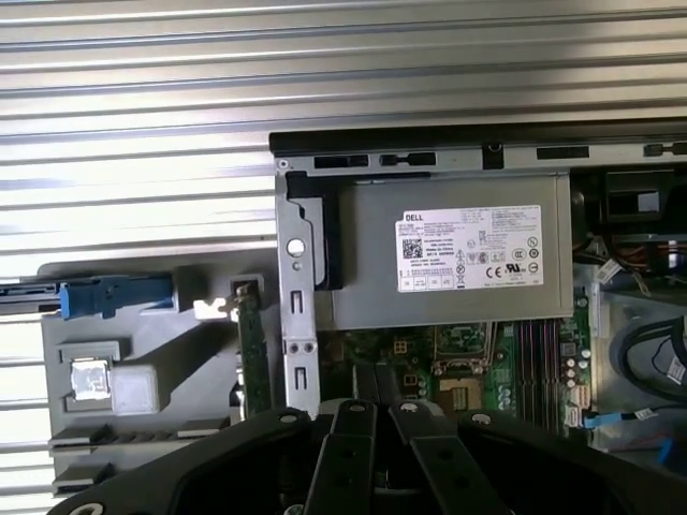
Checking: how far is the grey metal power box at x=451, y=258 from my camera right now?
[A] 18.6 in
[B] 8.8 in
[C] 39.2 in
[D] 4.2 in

[B]

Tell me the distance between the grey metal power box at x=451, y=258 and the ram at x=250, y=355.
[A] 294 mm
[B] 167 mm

[B]

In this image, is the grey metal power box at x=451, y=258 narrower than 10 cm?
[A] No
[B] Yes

[B]

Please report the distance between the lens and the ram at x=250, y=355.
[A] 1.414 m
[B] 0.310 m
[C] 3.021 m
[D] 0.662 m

[B]

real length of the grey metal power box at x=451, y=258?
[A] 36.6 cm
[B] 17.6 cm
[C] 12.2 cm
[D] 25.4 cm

[C]

